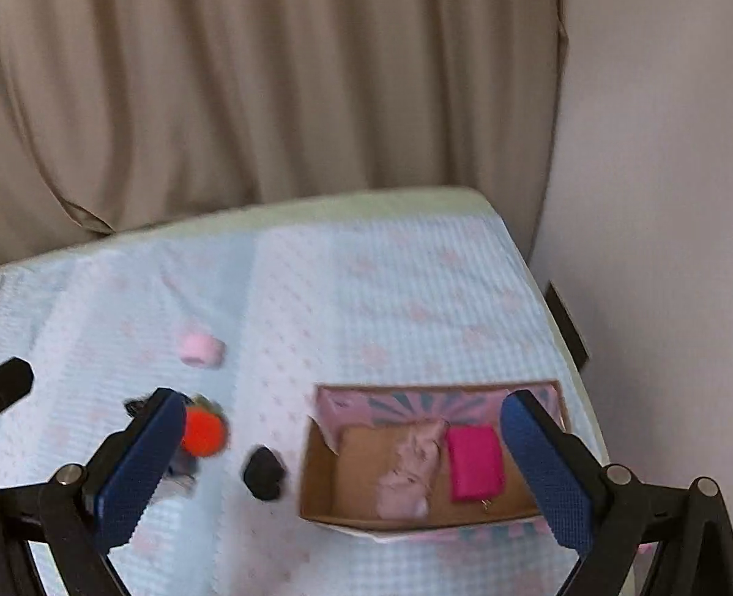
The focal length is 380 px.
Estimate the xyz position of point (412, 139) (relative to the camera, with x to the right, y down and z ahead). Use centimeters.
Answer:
(12.2, -40.2, 89.2)

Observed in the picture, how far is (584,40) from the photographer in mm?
526

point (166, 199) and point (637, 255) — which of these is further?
point (166, 199)

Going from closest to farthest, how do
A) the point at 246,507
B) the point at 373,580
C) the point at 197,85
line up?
the point at 373,580
the point at 246,507
the point at 197,85

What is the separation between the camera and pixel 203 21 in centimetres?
61.6

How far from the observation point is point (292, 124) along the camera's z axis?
33.00 inches

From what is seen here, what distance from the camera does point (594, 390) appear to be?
0.71 m

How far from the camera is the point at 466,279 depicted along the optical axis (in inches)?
27.29

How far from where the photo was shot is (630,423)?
22.25 inches

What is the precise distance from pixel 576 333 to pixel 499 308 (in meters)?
0.31

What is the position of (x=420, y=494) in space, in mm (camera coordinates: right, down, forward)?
(73, 251, 432)

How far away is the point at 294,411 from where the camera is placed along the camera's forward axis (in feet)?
1.80

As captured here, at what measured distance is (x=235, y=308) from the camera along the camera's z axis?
694mm

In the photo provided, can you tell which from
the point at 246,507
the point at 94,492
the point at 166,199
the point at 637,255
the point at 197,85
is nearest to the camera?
the point at 94,492

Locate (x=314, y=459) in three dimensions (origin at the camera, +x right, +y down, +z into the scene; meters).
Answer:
(-0.060, 0.195, 0.420)

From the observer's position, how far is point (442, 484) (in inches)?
17.48

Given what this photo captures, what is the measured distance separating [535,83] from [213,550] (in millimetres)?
1061

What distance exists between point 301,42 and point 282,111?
18.0 cm

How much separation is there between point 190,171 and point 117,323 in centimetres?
43.1

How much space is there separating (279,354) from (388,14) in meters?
0.75

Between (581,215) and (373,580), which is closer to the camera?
(373,580)

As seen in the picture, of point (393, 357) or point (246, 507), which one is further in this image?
point (393, 357)

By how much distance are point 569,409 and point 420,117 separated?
28.61 inches
